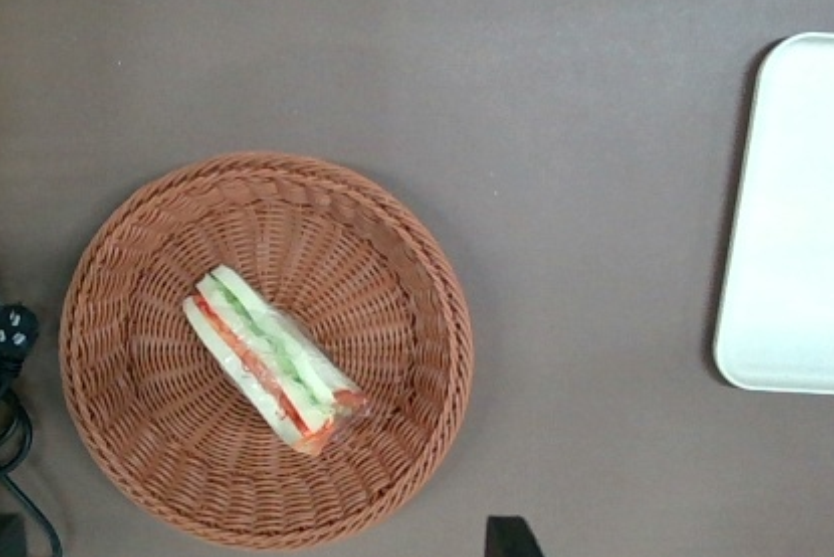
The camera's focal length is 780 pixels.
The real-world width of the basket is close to twenty-nine centimetres.
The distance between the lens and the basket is fifty-nine centimetres.
